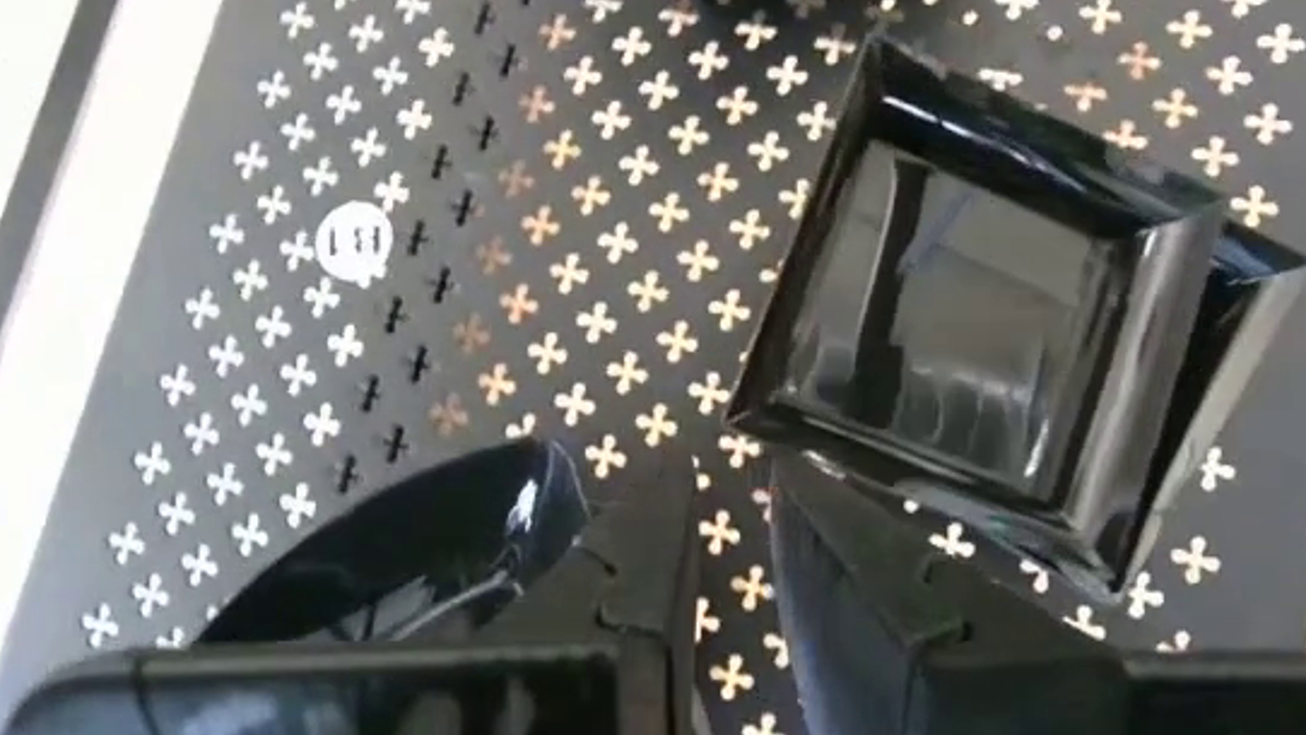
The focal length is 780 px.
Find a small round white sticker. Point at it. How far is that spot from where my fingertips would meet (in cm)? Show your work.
Where the fingertips would meet: pixel (741, 486), depth ≈ 11.0 cm
Small round white sticker: pixel (355, 242), depth ≈ 15.5 cm
Ahead = object depth − fingertip depth = 15.5 − 11.0 = 4.5 cm
Right of the fingertips ≈ -7.3 cm
Down from the fingertips ≈ -4.0 cm
Total distance = √(ahead² + right² + down²) = √(4.5² + (-7.3)² + (-4.0)²) = 9.5 cm
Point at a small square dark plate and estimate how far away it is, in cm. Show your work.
Position in the image: (1025, 314)
Opposite edges: (800, 227), (1220, 421)
Size in the image = √((1220 − 800)² + (421 − 227)²) = 463 px
True size ≈ 7.6 cm
Depth = focal length × true size / size in the image = 780 × 7.6 / 463 = 12.8 cm
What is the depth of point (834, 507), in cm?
8.6
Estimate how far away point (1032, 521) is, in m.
0.119
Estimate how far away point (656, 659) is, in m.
0.057
